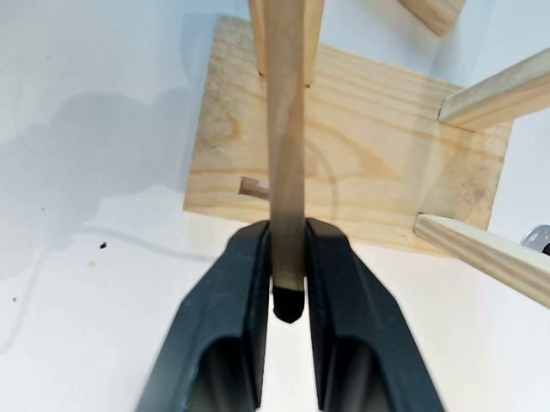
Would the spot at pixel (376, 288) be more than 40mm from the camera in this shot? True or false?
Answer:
True.
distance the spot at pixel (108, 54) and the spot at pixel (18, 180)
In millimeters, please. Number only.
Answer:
107
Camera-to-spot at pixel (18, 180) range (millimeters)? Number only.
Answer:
178
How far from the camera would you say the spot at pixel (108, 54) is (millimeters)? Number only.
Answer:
180
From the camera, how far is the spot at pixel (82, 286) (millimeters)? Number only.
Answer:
191
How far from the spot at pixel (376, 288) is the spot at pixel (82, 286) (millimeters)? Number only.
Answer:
212
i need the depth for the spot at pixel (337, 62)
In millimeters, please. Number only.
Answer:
180
